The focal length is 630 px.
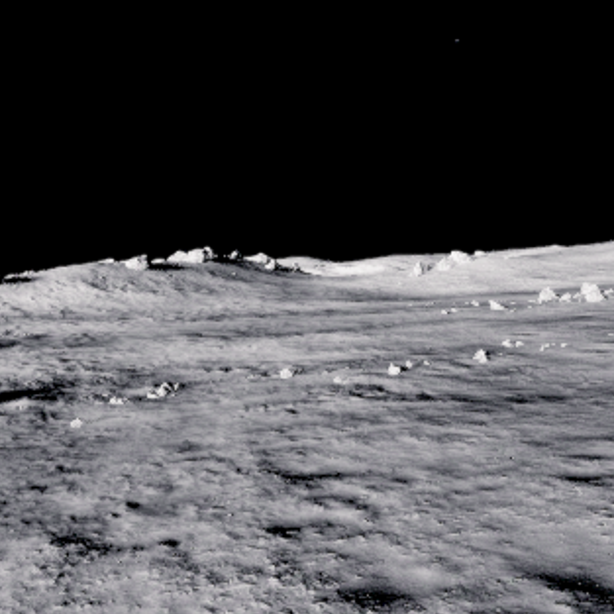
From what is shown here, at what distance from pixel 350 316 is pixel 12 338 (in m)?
24.4

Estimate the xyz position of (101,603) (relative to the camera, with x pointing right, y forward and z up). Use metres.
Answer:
(-1.98, 6.44, -2.93)

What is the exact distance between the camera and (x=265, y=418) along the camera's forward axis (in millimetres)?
15141

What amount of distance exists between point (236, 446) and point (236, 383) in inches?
369

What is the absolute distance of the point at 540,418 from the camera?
1201 centimetres

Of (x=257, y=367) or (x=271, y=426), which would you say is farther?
(x=257, y=367)

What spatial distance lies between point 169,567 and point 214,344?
28689mm

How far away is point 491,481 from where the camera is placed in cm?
859

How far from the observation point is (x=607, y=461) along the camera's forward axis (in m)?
8.85

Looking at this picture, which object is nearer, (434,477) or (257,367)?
(434,477)

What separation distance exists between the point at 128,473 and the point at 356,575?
20.9 feet

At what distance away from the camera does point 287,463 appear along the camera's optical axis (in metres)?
10.8

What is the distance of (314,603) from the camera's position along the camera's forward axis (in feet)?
19.0

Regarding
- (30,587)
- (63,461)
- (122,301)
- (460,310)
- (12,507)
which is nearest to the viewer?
(30,587)

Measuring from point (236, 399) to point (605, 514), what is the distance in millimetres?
12847

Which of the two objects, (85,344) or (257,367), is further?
(85,344)

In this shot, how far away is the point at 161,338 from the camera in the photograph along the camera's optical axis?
41021mm

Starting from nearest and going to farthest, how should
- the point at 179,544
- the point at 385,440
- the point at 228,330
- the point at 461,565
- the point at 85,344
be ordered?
1. the point at 461,565
2. the point at 179,544
3. the point at 385,440
4. the point at 85,344
5. the point at 228,330

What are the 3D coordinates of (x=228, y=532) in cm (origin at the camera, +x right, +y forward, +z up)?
(-92, 791, -281)

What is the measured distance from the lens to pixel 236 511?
28.5 feet

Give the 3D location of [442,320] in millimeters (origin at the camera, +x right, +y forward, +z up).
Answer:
(8917, 39905, -1010)

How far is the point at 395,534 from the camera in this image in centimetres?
715

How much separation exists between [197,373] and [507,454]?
58.4ft
